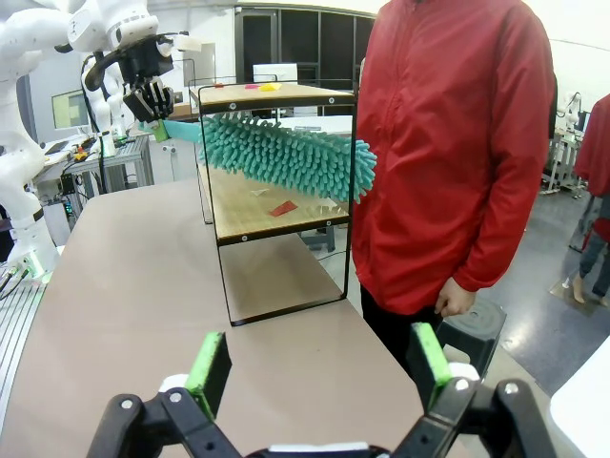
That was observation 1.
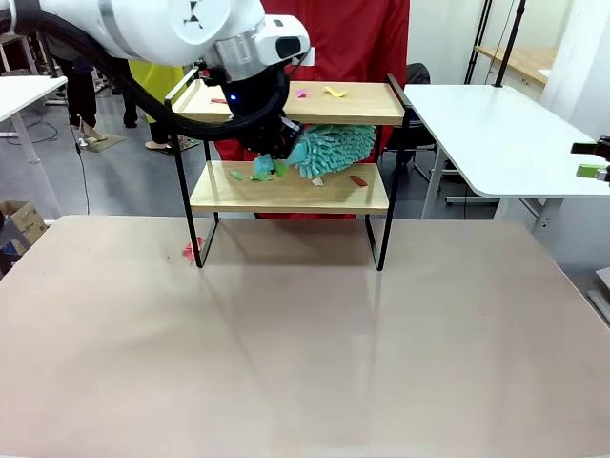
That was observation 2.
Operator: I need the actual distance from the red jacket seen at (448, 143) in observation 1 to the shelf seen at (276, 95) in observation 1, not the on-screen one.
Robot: 28.0 centimeters
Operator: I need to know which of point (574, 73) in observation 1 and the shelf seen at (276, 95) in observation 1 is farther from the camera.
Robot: Point (574, 73) in observation 1
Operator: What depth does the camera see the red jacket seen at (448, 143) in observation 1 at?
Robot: 50.1 centimeters
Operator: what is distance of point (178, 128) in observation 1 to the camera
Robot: 55.0 centimeters
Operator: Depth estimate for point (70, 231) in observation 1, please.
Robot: 226.6 centimeters
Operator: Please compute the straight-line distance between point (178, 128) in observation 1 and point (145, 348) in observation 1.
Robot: 37.0 centimeters
